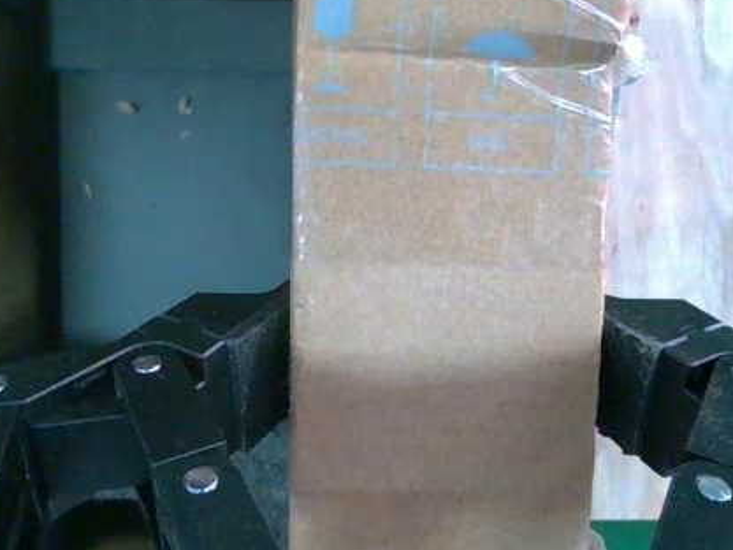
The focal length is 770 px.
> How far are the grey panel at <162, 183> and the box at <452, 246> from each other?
361 mm
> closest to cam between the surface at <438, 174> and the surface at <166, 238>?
The surface at <438, 174>
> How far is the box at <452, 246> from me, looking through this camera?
126 mm
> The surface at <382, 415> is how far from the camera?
131 mm
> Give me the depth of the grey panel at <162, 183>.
456 mm
